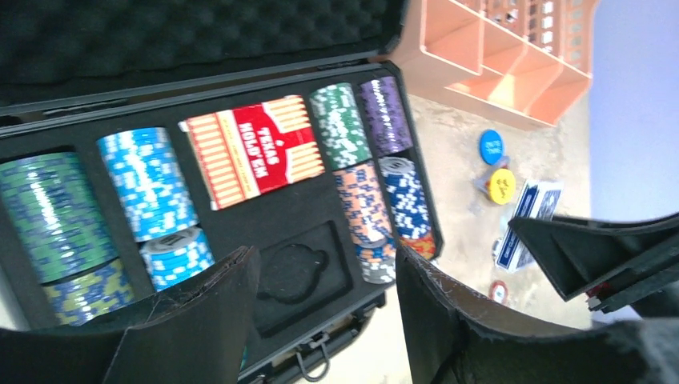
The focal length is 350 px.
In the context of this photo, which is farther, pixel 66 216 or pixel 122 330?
pixel 66 216

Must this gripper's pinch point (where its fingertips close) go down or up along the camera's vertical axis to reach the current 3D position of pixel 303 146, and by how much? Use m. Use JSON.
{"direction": "up", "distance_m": 0.064}

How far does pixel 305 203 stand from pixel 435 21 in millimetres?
245

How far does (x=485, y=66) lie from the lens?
42.2 centimetres

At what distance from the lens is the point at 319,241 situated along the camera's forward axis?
0.997 feet

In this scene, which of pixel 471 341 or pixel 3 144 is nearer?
pixel 471 341

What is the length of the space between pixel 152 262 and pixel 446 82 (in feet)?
1.068

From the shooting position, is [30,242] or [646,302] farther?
[646,302]

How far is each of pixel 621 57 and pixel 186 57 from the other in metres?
0.759

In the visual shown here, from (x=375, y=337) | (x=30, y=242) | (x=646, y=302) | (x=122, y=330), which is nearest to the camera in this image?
(x=122, y=330)

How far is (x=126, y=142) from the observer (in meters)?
0.205

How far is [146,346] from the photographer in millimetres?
63

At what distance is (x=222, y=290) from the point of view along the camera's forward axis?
0.336ft

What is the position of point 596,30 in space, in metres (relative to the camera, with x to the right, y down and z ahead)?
(0.495, -0.325, 0.670)

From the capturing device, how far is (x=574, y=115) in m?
0.633

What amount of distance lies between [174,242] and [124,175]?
53 millimetres

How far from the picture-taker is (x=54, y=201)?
0.188 m

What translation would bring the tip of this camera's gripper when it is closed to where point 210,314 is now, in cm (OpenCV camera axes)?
(-2.9, 0.7, -5.6)

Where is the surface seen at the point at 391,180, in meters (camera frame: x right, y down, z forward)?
(0.045, -0.014, 0.328)

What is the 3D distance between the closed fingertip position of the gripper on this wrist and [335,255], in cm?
16.6

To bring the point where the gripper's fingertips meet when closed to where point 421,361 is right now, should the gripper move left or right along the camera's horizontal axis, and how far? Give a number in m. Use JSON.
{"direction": "right", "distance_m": 0.031}

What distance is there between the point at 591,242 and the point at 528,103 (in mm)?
266

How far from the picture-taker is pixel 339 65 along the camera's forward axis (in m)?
0.302

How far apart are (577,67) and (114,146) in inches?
22.28

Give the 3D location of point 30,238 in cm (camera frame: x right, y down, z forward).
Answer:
(-17.2, 2.4, 18.6)

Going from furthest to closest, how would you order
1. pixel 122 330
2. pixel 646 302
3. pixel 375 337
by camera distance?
1. pixel 375 337
2. pixel 646 302
3. pixel 122 330

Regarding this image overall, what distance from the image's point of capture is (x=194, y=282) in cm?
9.8
